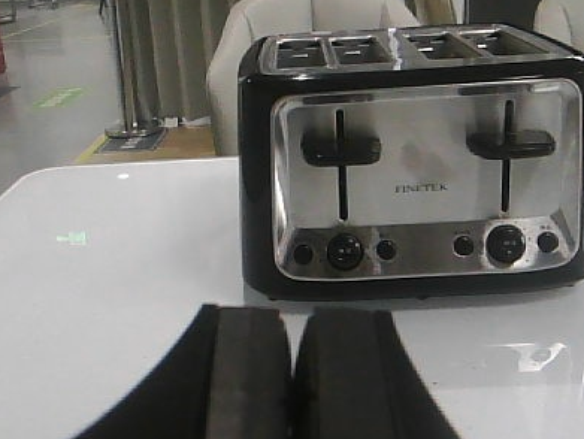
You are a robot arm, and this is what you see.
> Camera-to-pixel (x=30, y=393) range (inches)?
18.6
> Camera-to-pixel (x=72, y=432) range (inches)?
17.1
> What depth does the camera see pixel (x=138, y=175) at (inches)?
34.8
